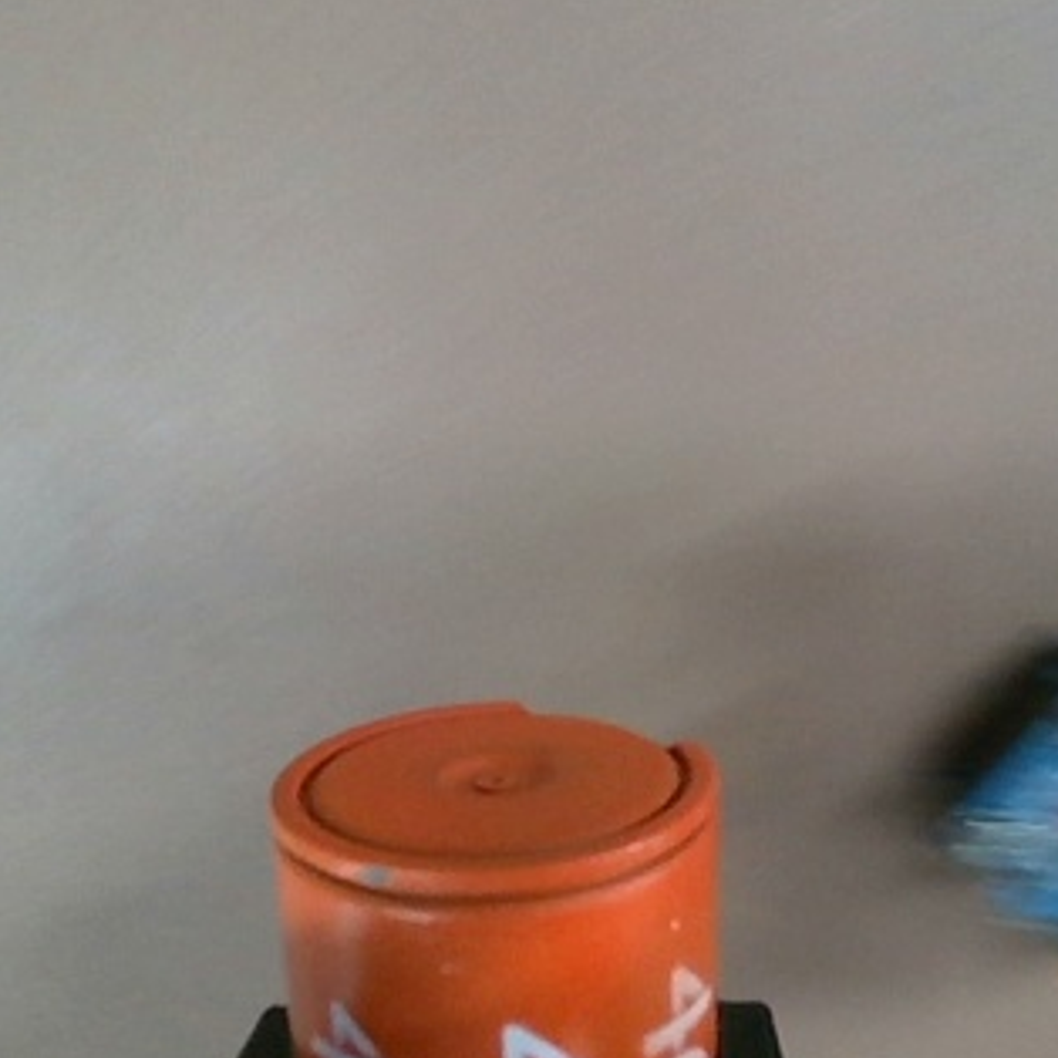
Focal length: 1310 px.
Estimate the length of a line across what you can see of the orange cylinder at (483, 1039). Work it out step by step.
Real span ≈ 4.2 cm
Edge pixels: (294, 1039), (716, 1039)
Span in pixels = 716 − 294 = 422 px
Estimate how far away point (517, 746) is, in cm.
14.0
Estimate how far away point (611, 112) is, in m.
0.180
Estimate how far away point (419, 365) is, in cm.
19.3
